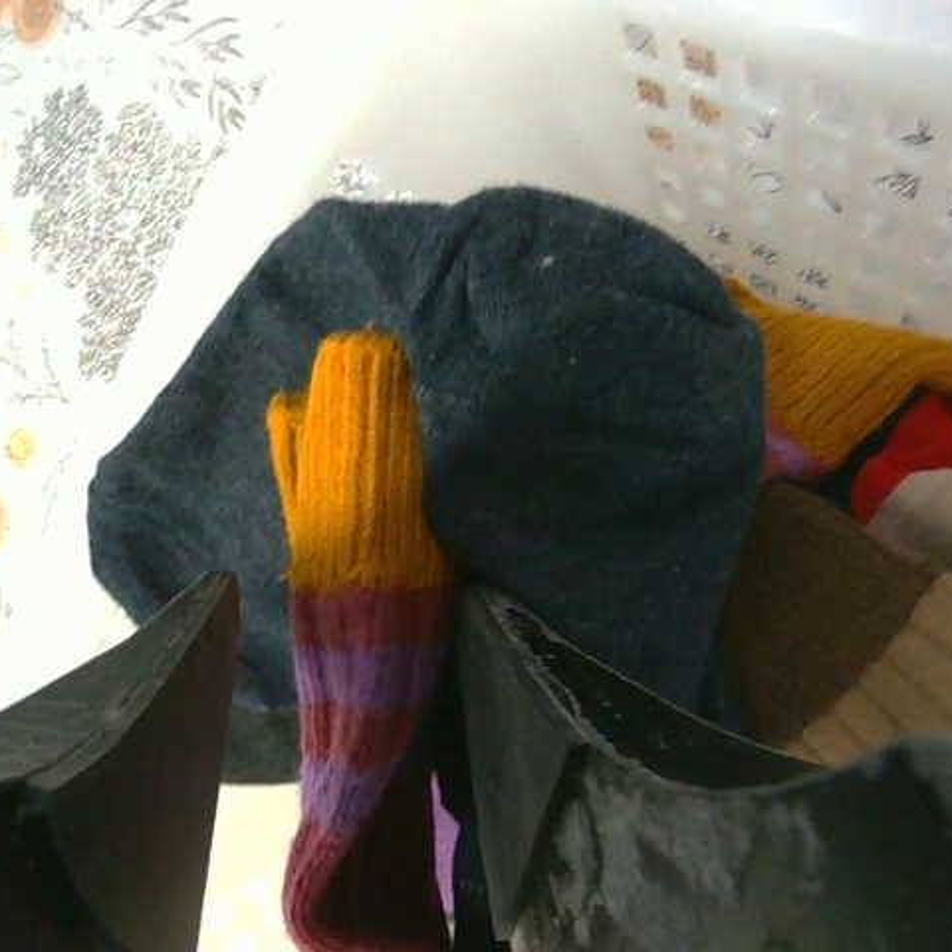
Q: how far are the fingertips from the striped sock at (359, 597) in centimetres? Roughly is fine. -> 3
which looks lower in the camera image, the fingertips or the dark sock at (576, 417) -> the fingertips
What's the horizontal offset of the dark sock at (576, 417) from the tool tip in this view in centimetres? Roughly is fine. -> right: 3
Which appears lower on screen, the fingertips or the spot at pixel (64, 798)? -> the spot at pixel (64, 798)
